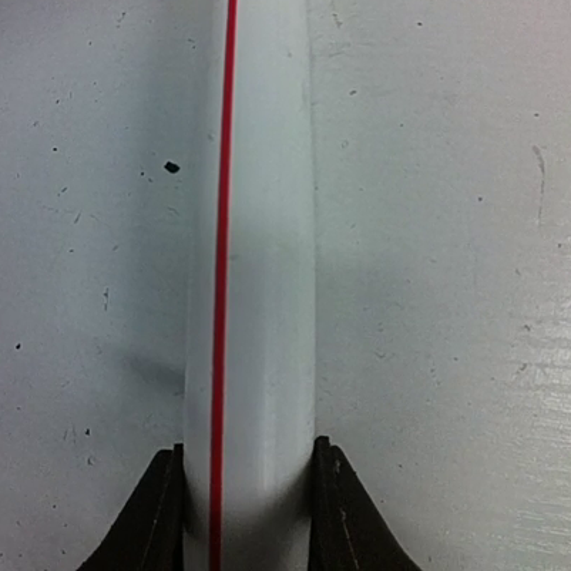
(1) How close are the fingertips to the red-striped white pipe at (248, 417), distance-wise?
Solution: Measured at the fingertips, my distance to the red-striped white pipe at (248, 417) is 19 mm.
